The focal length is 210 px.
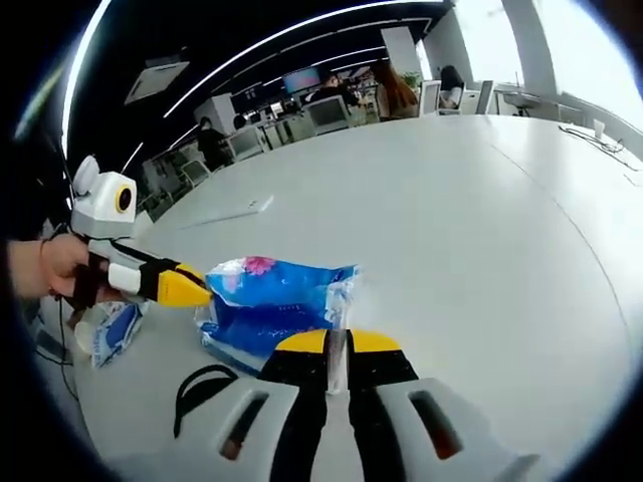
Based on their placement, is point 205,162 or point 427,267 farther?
point 205,162

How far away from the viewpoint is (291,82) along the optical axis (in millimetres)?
2571

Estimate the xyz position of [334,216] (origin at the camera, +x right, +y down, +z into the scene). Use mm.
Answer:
(2, -23, 274)

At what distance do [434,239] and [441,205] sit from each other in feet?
0.206

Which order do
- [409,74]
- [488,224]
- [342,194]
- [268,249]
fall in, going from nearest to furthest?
[488,224]
[268,249]
[342,194]
[409,74]

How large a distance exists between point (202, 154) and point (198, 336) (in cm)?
352.0

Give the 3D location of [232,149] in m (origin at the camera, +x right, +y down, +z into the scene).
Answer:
(-1.418, -1.203, 2.600)

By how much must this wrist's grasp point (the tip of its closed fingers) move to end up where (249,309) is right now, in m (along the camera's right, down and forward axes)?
(-0.076, 0.004, 0.022)

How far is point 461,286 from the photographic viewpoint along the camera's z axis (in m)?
0.138

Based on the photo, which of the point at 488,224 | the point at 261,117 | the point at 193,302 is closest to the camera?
the point at 193,302

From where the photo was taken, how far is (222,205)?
0.479m

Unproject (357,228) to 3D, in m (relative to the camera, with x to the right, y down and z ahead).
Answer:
(0.028, -0.006, 0.239)

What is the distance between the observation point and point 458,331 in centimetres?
11.2

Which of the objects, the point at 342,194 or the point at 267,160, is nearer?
the point at 342,194

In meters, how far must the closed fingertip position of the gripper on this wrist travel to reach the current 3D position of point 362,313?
0.026

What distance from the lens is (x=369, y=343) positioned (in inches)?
3.36

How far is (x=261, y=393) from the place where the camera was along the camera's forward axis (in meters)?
0.050

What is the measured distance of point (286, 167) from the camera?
557 mm

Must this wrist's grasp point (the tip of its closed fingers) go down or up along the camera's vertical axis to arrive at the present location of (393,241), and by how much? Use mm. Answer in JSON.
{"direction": "up", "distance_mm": 48}

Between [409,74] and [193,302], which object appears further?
[409,74]

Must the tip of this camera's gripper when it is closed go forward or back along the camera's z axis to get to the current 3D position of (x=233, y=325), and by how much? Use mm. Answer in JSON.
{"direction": "forward", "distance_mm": 21}

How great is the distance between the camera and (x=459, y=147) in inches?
14.05

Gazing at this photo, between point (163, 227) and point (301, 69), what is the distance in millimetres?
3127

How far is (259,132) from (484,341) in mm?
3178

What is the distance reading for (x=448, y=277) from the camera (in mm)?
149

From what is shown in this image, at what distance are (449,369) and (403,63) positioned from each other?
237.25 inches

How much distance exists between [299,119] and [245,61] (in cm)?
222.2
